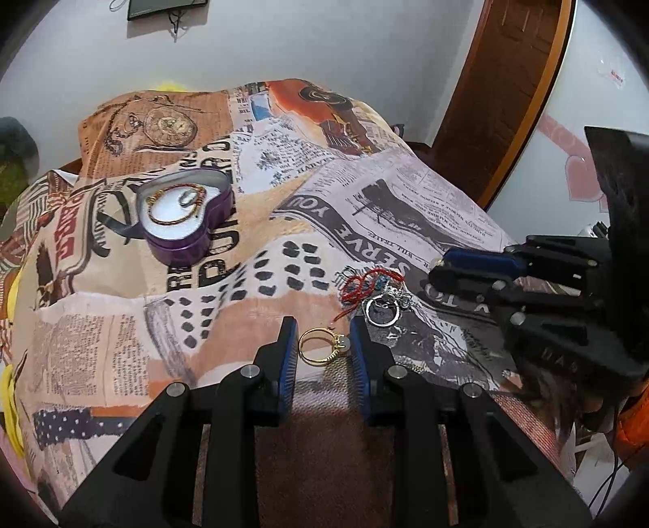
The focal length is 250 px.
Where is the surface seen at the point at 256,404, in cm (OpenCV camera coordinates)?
(-2.1, 4.5, 6.7)

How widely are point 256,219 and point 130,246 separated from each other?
13.2cm

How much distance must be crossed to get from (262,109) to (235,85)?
0.775 metres

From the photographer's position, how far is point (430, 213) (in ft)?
0.923

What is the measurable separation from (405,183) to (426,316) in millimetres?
227

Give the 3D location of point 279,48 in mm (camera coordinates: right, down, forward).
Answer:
(-249, -1145, 964)

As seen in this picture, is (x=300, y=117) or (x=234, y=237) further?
(x=300, y=117)

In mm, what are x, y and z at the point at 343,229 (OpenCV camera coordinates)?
(15, -26, 198)

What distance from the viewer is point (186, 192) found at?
0.696 feet

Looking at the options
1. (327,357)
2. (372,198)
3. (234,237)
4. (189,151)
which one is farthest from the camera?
(189,151)

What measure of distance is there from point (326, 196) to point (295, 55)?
1.373 meters

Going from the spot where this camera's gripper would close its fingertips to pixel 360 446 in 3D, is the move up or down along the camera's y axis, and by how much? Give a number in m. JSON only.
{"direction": "down", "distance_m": 0.044}

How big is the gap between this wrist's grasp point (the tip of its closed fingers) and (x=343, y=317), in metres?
0.018

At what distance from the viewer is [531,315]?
0.081 metres

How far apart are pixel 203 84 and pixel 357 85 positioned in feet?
3.183

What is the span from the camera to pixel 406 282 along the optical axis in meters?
0.169

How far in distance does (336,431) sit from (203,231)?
0.176m

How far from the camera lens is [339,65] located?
1.179 metres

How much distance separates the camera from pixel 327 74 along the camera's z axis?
120.5 cm

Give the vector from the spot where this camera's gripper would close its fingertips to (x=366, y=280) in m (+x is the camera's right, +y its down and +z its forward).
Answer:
(0.027, -0.023, 0.032)

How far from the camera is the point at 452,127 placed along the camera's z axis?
5.496 feet

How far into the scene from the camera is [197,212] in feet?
0.657

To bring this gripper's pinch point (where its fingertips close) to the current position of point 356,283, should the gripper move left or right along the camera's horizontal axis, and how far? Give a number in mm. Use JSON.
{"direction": "right", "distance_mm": 21}

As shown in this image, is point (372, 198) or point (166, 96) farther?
point (166, 96)

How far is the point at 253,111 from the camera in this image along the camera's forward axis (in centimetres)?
56.9

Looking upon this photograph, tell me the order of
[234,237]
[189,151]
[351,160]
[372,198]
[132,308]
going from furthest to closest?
[189,151] → [351,160] → [372,198] → [234,237] → [132,308]

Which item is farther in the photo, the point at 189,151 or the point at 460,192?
the point at 189,151
